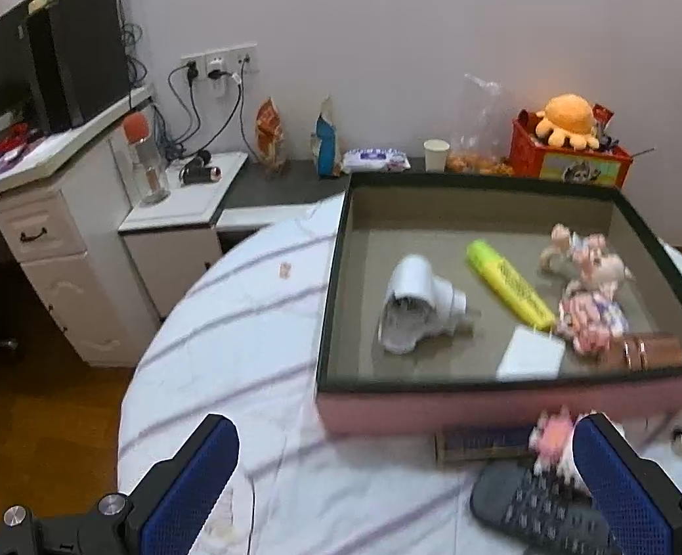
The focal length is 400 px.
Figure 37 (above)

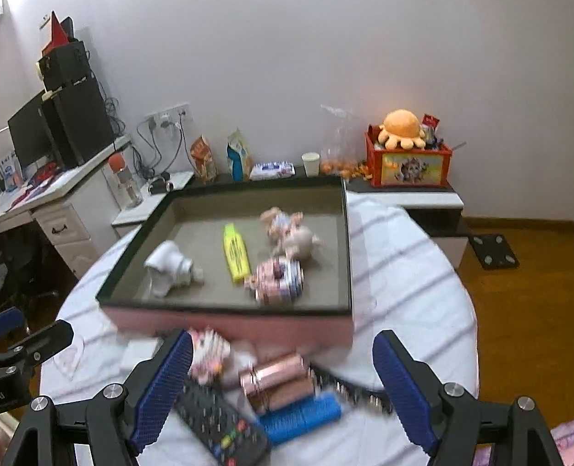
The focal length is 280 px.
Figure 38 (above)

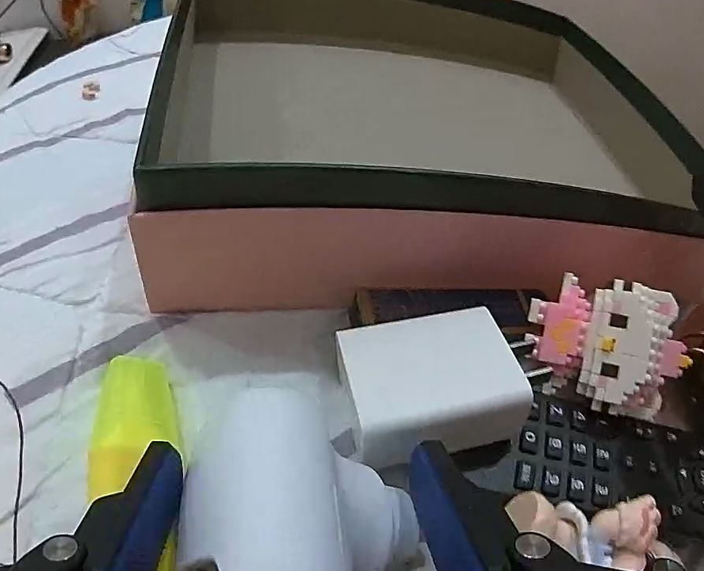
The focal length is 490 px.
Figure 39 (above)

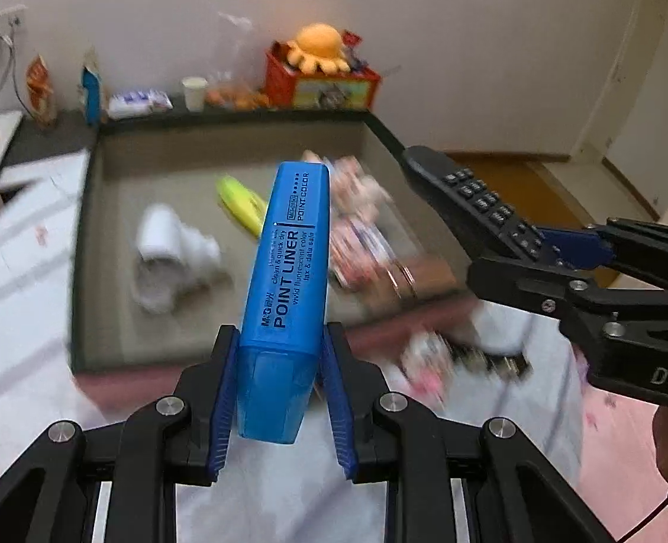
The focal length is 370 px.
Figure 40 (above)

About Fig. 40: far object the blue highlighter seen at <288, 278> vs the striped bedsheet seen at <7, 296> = striped bedsheet
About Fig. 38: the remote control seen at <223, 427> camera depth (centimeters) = 17.6
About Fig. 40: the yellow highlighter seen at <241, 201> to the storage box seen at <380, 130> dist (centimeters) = 16.6
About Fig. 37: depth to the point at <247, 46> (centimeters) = 102.3
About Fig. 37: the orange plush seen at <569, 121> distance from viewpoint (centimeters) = 90.5
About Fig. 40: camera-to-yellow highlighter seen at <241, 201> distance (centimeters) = 28.4
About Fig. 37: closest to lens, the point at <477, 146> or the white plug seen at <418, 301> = white plug seen at <418, 301>
